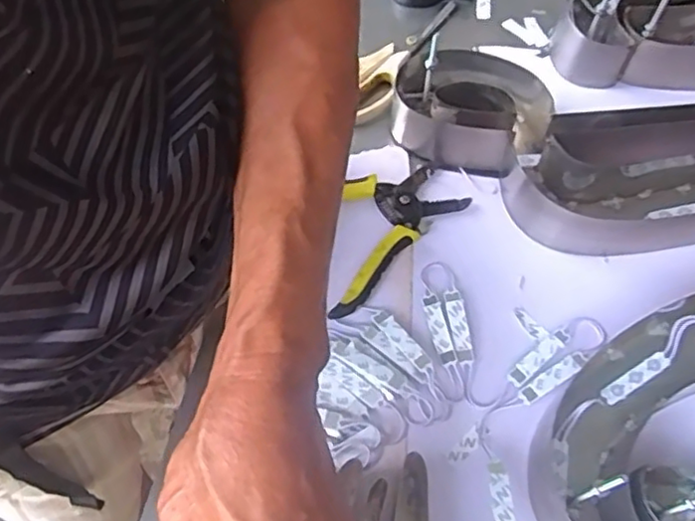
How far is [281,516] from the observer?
254 mm

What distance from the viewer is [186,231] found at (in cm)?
31.6

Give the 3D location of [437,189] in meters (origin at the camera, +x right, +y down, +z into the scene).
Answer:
(0.076, -0.060, 0.571)

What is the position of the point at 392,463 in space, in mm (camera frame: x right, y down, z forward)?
(30, 141, 456)

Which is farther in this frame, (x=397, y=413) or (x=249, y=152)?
(x=397, y=413)

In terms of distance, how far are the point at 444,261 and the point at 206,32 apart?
0.290 meters

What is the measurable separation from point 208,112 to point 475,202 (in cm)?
31.3

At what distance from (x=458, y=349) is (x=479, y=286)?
0.199 ft

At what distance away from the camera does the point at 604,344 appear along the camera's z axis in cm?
50.4

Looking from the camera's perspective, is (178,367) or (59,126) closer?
(59,126)

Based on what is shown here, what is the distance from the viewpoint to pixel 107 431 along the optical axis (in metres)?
0.533

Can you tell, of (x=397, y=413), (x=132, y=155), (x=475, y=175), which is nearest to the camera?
(x=132, y=155)

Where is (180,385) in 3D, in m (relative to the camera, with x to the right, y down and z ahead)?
(-0.135, 0.101, 0.522)

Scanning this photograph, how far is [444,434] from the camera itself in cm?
46.3

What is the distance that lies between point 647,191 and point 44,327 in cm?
48.4

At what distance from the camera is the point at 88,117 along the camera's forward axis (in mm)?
258

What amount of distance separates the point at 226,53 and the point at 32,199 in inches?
5.13

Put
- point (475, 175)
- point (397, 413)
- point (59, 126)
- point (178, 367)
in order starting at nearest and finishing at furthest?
1. point (59, 126)
2. point (397, 413)
3. point (178, 367)
4. point (475, 175)

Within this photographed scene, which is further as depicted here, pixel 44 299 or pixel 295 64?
pixel 295 64

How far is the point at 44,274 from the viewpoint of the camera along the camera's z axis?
0.277 meters

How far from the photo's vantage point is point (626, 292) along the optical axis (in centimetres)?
53.1

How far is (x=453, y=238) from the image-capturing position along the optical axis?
21.54 inches

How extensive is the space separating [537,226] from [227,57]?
311 millimetres
